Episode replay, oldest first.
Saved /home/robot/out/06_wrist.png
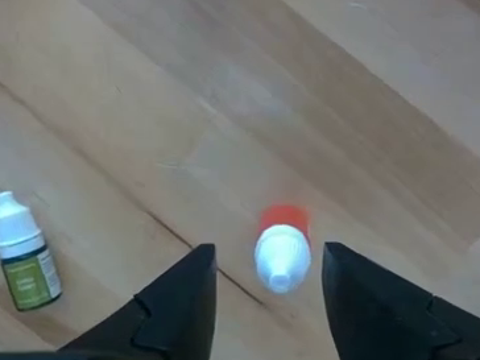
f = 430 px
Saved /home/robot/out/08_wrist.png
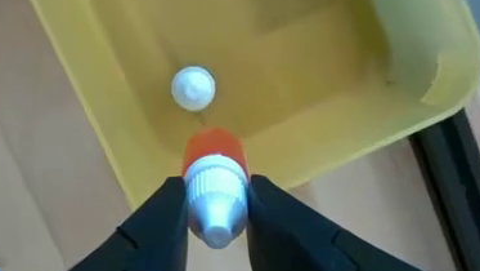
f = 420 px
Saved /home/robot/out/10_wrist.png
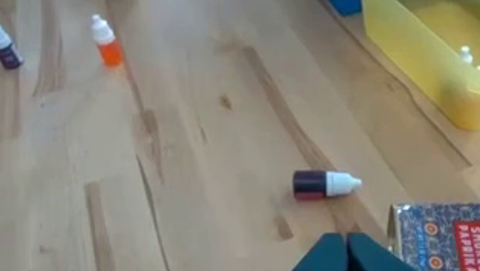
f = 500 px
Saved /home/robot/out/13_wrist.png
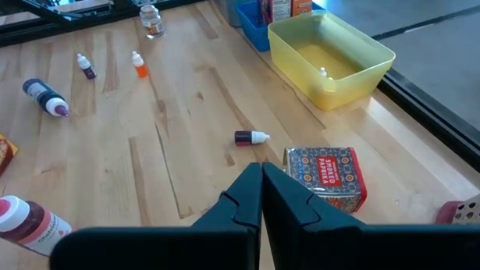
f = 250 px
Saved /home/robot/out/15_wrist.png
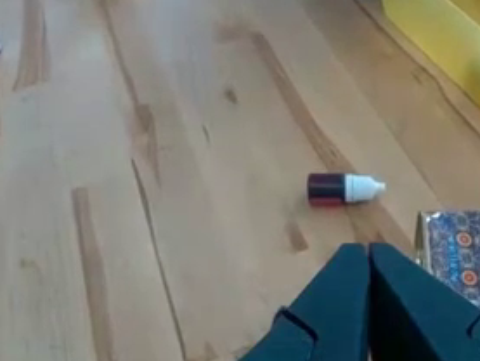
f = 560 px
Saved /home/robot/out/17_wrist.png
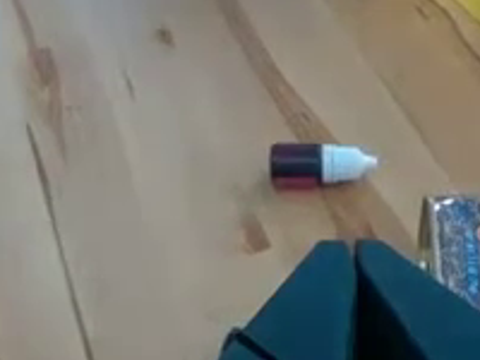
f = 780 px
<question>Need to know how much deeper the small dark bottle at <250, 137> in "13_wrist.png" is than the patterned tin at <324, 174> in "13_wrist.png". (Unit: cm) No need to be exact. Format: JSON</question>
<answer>{"result_cm": 8}</answer>
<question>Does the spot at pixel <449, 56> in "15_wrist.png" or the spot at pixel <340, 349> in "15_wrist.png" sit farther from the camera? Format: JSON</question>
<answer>{"result": "spot at pixel <449, 56> in \"15_wrist.png\""}</answer>
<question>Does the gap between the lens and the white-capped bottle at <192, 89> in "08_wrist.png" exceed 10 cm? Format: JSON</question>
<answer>{"result": true}</answer>
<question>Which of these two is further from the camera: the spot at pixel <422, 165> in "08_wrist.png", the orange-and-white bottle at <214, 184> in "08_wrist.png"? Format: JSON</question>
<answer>{"result": "spot at pixel <422, 165> in \"08_wrist.png\""}</answer>
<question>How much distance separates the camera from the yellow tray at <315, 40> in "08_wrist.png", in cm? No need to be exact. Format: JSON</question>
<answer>{"result_cm": 21}</answer>
